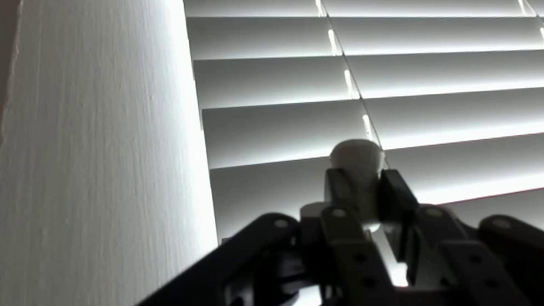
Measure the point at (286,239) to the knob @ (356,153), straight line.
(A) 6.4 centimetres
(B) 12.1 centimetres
(A) 6.4 centimetres
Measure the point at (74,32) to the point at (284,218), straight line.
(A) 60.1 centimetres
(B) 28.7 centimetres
(B) 28.7 centimetres
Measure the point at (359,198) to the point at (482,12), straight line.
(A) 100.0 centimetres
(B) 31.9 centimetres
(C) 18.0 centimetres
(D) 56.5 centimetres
(B) 31.9 centimetres
